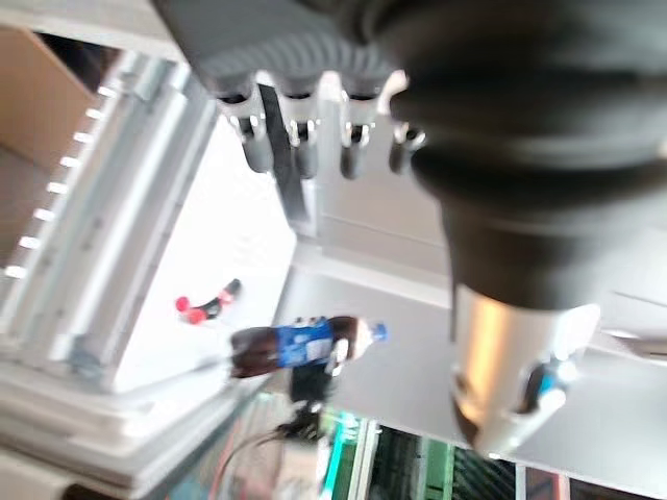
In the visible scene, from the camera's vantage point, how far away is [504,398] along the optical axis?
10.4cm

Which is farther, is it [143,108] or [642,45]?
[143,108]

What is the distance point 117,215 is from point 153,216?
0.106 ft

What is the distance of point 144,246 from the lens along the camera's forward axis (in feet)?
1.048

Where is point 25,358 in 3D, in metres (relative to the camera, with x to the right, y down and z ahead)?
(-0.273, 0.078, 0.280)

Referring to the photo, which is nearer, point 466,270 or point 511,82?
point 511,82

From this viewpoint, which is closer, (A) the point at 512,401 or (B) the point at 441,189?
(B) the point at 441,189

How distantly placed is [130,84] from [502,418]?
45.0cm

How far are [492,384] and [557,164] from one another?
0.240 ft

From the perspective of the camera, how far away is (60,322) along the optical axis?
0.957 ft

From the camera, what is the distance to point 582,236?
60 mm

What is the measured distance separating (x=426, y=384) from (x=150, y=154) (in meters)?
0.893

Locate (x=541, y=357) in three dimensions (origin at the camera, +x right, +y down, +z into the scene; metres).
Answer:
(0.053, 0.024, 0.087)

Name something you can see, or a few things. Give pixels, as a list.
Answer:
- small red-capped bottle (205, 304)

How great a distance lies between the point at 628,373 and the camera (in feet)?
3.072

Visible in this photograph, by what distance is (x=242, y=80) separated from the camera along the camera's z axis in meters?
0.093

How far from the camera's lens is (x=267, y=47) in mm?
69

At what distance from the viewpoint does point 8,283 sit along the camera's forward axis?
0.976 ft
